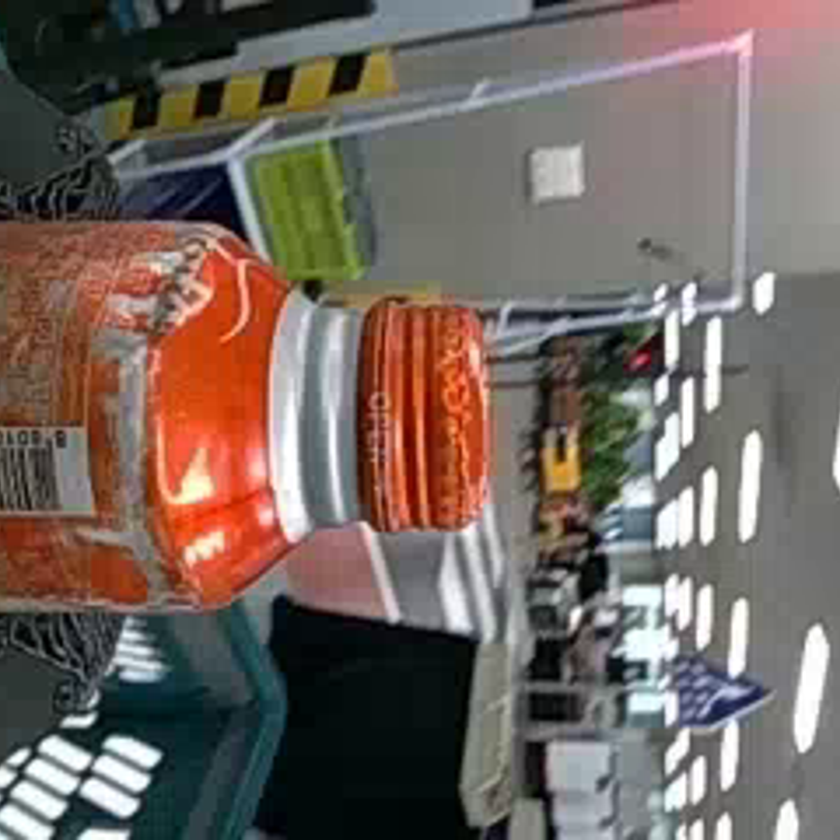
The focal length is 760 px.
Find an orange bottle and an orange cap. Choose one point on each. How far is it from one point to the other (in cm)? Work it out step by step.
Orange bottle: pixel (89, 418), depth ≈ 10.9 cm
Orange cap: pixel (425, 372), depth ≈ 12.5 cm
Difference across the image ≈ 4.9 cm
Depth difference = 12.5 - 10.9 = 1.6 cm
Distance = √(difference across the image² + depth difference²) = √(4.9² + 1.6²) = 5.2 cm
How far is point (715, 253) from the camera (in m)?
1.964
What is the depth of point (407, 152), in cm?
198.1
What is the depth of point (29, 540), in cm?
11.6
